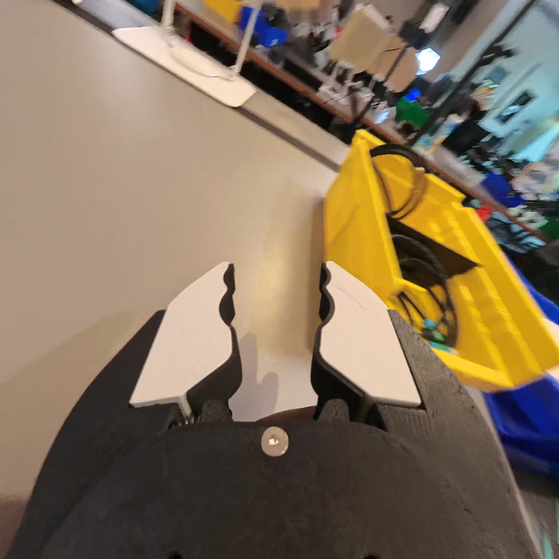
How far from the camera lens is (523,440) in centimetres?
27.2

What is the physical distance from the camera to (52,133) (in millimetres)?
232

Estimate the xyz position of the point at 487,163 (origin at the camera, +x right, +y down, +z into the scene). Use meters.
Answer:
(3.500, -1.960, 3.952)

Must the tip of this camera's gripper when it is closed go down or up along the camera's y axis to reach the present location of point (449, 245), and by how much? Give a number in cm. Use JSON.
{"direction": "up", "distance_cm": 4.4}

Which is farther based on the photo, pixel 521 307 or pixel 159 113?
pixel 159 113

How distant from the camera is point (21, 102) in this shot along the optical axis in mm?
236

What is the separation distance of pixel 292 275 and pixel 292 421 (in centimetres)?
14.5

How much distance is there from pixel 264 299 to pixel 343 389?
17.1cm

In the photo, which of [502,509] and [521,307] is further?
[521,307]

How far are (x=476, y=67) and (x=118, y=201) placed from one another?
0.73m

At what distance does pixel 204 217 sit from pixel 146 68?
327 mm

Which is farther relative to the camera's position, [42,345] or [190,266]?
[190,266]

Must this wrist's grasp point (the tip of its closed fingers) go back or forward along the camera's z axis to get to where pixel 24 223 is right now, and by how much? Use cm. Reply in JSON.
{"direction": "forward", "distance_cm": 3.1}

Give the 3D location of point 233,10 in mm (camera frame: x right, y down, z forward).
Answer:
(-277, -1627, 1416)

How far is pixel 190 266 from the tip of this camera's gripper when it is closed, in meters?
0.11

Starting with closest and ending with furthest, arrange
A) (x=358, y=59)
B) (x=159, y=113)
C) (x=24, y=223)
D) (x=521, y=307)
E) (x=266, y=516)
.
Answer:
1. (x=266, y=516)
2. (x=24, y=223)
3. (x=521, y=307)
4. (x=159, y=113)
5. (x=358, y=59)

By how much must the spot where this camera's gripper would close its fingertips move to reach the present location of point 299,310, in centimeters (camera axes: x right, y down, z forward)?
(2.2, 4.1, 10.0)

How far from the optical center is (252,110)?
1.554 ft

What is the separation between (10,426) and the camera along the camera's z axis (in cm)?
12.1

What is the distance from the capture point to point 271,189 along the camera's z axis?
348mm

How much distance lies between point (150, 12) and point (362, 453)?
4.58 m

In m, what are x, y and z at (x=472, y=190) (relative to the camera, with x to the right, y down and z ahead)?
(1.349, -0.622, 1.636)

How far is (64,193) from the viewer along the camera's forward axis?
203 millimetres

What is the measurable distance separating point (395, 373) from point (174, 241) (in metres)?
0.22

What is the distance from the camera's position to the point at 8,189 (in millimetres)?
184

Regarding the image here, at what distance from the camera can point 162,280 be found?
7.81 inches

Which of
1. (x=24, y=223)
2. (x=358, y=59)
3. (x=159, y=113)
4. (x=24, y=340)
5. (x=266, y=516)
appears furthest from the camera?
(x=358, y=59)
